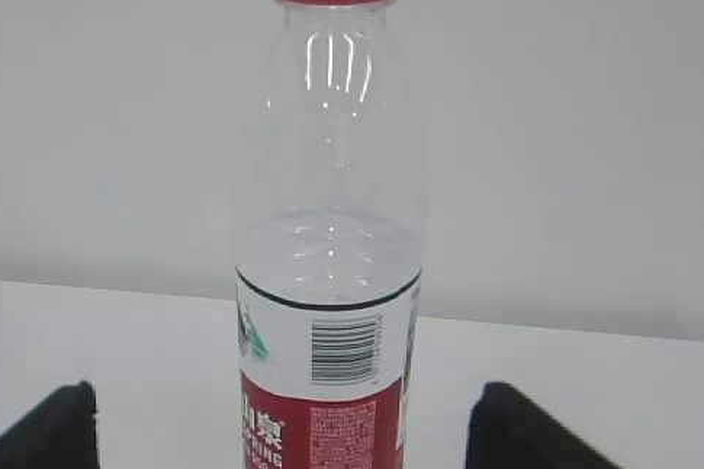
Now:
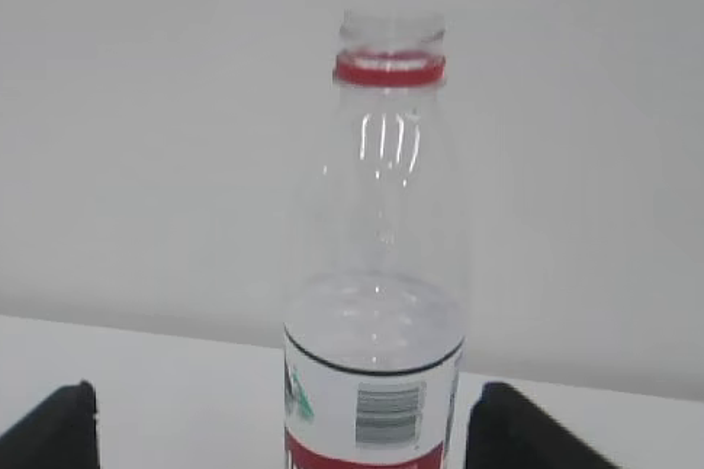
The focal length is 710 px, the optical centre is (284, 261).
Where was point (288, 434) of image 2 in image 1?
[243, 376]
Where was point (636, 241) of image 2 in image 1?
[590, 177]
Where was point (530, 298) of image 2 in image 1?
[487, 238]
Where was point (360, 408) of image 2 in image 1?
[315, 345]
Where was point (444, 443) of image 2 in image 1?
[404, 378]
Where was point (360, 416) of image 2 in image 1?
[316, 352]
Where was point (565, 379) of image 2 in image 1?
[522, 318]
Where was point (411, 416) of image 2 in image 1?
[368, 350]
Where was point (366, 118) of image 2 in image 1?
[311, 40]
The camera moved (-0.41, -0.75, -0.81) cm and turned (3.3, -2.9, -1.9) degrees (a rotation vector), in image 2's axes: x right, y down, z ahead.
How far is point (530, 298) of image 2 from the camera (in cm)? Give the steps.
In image 1: (487, 238)
Lens distortion: small
With the camera's turn undone = (487, 238) rotated by (-3.3, 2.9, 1.9) degrees = (526, 286)
Shift in y = 286 - 298 = -12 px
Pixels from centre = 286 - 261 = 25 px
Depth = (focal length × move down - pixels from centre × move ahead) / shift = (710 × (-0.75) - 25 × (-0.81)) / (-12) = (-532.5 - (-20.25)) / (-12) = -512.25 / (-12) = 42.7 cm
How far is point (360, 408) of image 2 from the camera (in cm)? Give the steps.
In image 1: (315, 345)
Lens distortion: small
With the camera's turn undone = (315, 345) rotated by (-3.3, 2.9, 1.9) degrees = (348, 389)
Shift in y = 389 - 408 = -19 px
Pixels from centre = 389 - 261 = 128 px
Depth = (focal length × move down - pixels from centre × move ahead) / shift = (710 × (-0.75) - 128 × (-0.81)) / (-19) = (-532.5 - (-103.68)) / (-19) = -428.82 / (-19) = 22.6 cm
